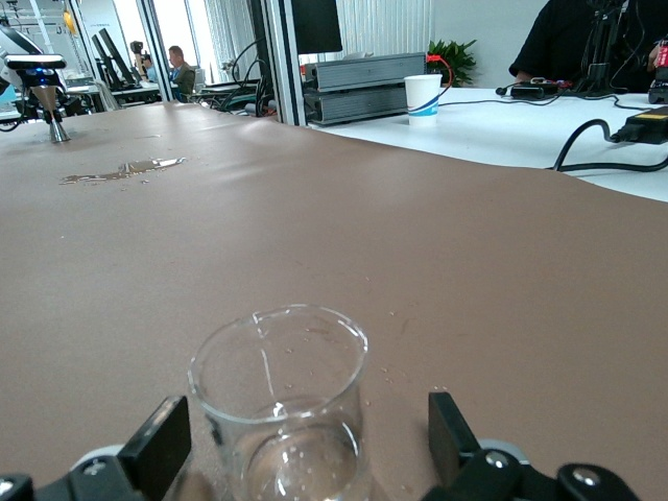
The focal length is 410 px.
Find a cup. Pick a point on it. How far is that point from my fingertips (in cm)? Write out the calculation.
Where the fingertips would meet: at (309, 399), depth ≈ 16.4 cm
Cup: at (275, 378), depth ≈ 18.6 cm
Ahead = object depth - fingertip depth = 18.6 - 16.4 = 2.2 cm
Right of the fingertips ≈ -1.7 cm
Down from the fingertips ≈ -0.2 cm
Total distance = sqrt(ahead^2 + right^2 + down^2) = sqrt(2.2^2 + (-1.7)^2 + (-0.2)^2) = 2.8 cm
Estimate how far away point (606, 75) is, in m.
0.885
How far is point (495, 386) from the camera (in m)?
0.170
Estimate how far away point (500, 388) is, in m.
0.168
